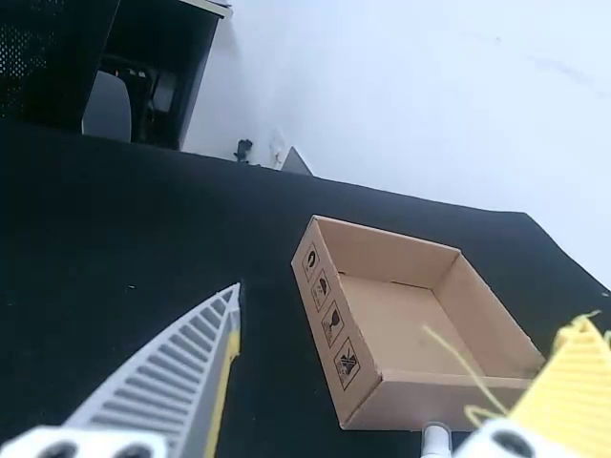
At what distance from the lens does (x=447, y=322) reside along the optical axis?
402 millimetres

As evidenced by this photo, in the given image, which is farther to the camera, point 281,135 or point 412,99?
point 281,135

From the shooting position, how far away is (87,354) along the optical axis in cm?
24.7

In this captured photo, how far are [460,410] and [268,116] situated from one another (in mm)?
1662

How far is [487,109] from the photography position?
892 millimetres

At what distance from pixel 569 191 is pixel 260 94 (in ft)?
4.27

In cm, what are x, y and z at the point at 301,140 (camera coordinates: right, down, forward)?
(2.4, -29.7, 155.6)

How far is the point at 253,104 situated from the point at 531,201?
1264mm

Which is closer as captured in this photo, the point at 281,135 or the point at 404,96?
the point at 404,96

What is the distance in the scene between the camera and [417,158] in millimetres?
1044

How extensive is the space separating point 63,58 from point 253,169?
0.23 metres

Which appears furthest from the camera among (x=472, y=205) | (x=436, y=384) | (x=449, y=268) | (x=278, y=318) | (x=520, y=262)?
(x=472, y=205)

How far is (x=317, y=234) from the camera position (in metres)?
0.36

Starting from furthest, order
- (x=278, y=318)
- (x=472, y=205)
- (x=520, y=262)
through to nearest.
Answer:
(x=472, y=205), (x=520, y=262), (x=278, y=318)

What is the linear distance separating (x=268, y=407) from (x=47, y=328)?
0.14m

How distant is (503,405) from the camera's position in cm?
28.5

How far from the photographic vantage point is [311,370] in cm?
29.8

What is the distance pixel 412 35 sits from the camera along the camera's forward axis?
43.35 inches

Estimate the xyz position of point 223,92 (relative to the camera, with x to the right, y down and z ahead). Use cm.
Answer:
(-29.0, -53.8, 177.8)

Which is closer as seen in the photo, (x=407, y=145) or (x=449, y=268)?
(x=449, y=268)

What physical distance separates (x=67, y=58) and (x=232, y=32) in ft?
4.31

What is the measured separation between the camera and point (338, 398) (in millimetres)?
277

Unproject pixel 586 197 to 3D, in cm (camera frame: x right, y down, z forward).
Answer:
(47.1, -4.1, 70.2)
